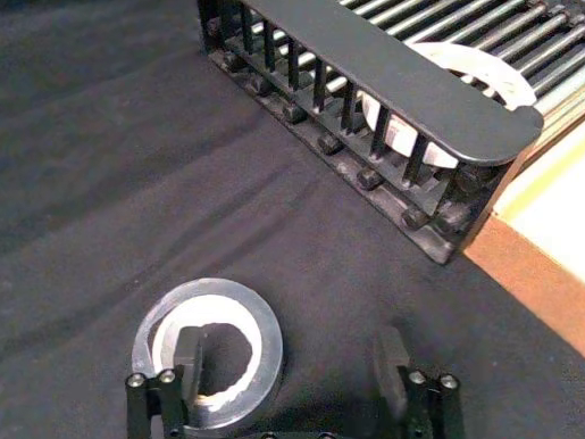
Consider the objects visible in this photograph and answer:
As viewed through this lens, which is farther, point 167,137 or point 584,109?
point 167,137

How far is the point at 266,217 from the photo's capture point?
0.764ft

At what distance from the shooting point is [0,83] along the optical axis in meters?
0.300

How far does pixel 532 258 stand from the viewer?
0.190 metres

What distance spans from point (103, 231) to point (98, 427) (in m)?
0.096

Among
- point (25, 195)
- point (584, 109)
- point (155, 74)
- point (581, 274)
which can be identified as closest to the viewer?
point (581, 274)

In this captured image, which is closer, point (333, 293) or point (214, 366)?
point (214, 366)

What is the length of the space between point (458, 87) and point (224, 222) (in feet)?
0.422

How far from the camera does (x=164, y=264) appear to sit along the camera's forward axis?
0.720 ft

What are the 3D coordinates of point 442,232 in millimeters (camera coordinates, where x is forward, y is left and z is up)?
(212, -70, -6)

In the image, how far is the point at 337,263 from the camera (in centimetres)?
21.8

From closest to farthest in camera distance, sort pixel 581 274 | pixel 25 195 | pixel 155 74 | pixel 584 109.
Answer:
pixel 581 274
pixel 584 109
pixel 25 195
pixel 155 74

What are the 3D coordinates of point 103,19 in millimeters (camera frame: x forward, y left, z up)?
(339, 148, 157)

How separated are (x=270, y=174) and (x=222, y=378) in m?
0.112

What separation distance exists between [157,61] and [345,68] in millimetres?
189

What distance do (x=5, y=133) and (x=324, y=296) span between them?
22.6 centimetres

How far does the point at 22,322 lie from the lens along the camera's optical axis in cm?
20.4

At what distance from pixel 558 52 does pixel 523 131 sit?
0.199m

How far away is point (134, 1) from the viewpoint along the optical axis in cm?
35.0

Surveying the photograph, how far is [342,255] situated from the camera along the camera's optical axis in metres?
0.220

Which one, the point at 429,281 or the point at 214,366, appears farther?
the point at 429,281

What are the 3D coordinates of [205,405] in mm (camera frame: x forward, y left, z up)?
(167, 33, -69)

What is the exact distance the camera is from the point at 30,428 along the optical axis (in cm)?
18.0
